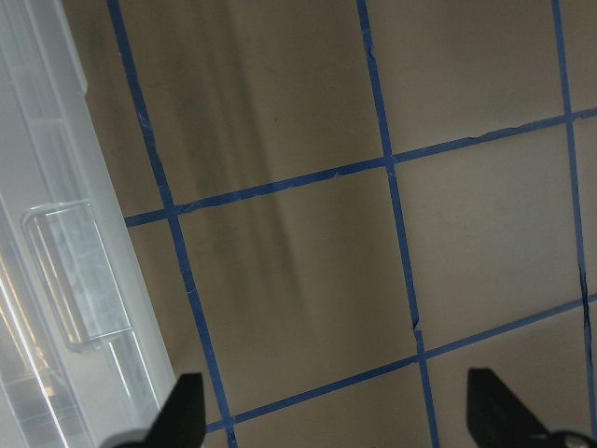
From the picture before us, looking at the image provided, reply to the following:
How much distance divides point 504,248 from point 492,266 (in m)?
0.026

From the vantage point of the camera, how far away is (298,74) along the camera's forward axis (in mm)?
441

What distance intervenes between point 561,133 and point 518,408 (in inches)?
20.06

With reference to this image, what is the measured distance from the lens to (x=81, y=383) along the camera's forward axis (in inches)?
11.14

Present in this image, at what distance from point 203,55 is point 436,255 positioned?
0.334 meters

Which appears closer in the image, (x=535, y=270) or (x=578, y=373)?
(x=535, y=270)

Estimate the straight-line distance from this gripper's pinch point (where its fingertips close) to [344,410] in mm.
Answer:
387

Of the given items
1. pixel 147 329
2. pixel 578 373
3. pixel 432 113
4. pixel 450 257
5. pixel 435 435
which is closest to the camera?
pixel 147 329

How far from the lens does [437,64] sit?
475 millimetres

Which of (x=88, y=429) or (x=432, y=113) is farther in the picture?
(x=432, y=113)

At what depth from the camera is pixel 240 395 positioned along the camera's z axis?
1.561 feet

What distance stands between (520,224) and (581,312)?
16.2 cm

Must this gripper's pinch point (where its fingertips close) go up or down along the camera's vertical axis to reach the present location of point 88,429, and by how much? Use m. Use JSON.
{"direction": "down", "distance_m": 0.079}

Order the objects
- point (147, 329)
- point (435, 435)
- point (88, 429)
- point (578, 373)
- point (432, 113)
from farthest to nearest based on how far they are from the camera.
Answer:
point (578, 373), point (435, 435), point (432, 113), point (88, 429), point (147, 329)

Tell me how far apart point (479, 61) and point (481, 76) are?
0.054 ft

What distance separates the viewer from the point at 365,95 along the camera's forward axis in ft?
1.513

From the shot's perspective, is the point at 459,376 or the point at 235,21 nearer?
the point at 235,21

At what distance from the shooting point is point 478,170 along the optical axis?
50.6 cm

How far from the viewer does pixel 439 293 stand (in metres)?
0.518

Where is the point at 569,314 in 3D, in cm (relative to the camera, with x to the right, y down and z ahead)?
(35.4, 11.9, 56.9)

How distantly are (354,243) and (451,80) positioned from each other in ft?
0.690

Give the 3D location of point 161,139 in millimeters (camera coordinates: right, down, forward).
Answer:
(-134, -82, 419)

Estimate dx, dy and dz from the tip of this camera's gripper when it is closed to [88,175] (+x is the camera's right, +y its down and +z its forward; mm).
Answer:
(-127, -84, 76)

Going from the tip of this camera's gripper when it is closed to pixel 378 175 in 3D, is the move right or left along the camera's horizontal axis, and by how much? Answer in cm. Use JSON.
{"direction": "right", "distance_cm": 7.4}

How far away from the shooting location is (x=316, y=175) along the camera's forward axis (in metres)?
0.461

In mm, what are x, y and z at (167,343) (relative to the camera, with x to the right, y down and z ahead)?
(-138, 123, 450)

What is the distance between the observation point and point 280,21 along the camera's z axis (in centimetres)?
42.9
